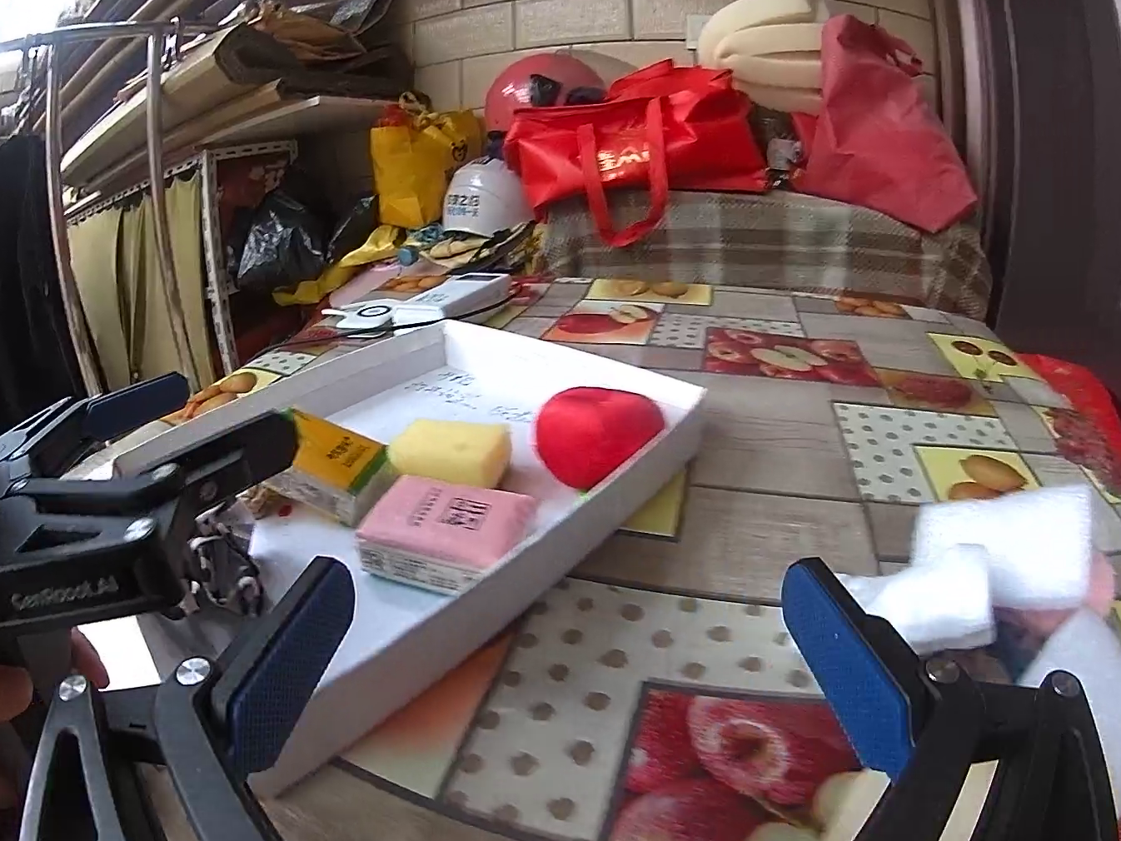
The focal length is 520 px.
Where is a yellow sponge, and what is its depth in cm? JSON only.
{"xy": [469, 454], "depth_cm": 26.1}
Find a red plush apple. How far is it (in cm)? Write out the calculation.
Location: (589, 431)
Endpoints: (545, 464), (632, 393)
Size in the image = √((632 - 545)² + (464 - 393)²) = 112 px
Actual size ≈ 5.8 cm
Depth = focal length · actual size / size in the image = 520 · 5.8 / 112 = 26.9 cm
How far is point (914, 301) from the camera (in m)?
0.615
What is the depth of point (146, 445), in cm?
25.8
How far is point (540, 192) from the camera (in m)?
0.770
